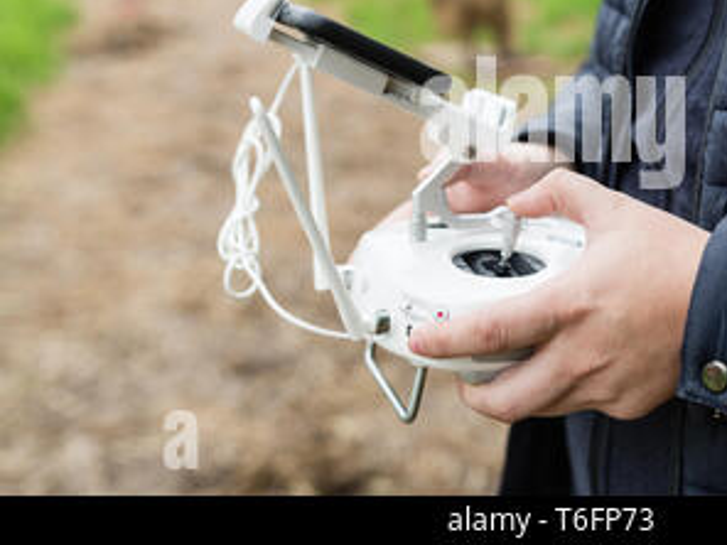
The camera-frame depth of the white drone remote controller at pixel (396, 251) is 89 centimeters.
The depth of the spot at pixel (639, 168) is 100 centimeters.
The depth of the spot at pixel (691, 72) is 95 centimeters.
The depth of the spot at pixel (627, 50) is 100 centimeters.
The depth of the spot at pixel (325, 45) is 86 centimeters.
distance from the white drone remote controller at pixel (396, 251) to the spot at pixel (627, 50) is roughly 22 centimeters
